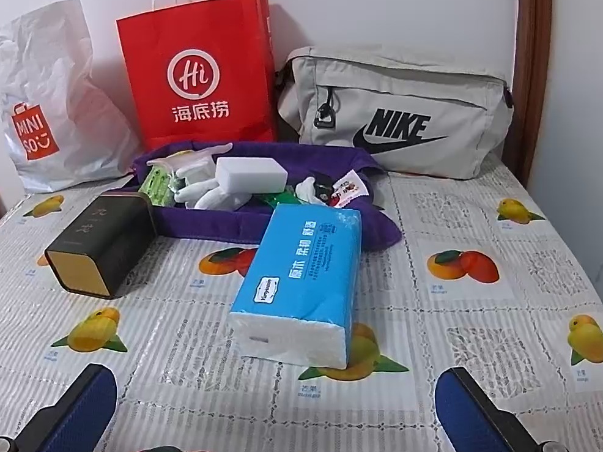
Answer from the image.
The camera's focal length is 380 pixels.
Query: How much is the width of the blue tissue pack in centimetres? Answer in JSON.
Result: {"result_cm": 8.7}
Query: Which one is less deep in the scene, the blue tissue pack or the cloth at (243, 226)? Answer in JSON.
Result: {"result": "blue tissue pack"}
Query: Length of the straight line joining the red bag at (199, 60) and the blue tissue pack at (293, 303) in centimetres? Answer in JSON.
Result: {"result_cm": 43.9}
